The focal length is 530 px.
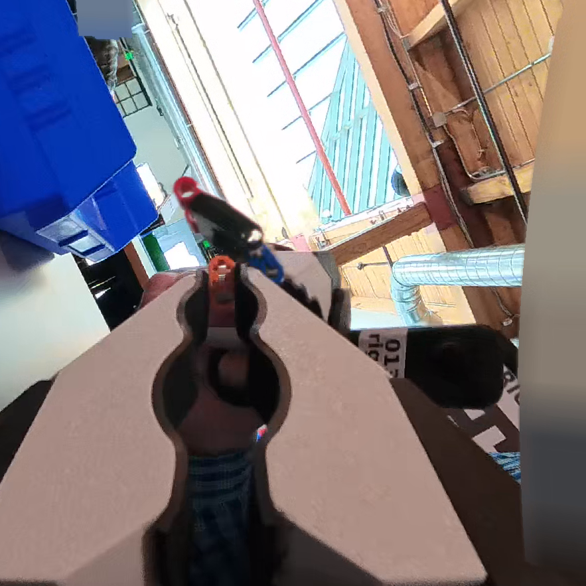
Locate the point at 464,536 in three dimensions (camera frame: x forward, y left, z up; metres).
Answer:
(0.069, -0.021, -0.031)

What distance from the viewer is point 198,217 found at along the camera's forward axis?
0.152 metres

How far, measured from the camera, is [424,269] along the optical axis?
14.084ft

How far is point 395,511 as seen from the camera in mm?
72

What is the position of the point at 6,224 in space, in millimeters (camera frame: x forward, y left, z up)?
(316, 180, 41)

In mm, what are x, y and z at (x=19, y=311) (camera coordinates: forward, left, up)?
(295, 162, -12)

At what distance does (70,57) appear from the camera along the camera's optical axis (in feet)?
0.995

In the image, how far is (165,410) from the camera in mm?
94

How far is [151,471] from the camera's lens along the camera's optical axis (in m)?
0.073

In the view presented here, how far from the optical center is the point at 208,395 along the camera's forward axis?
0.260 meters

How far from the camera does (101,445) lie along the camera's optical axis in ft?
0.250

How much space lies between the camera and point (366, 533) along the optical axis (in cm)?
6.8
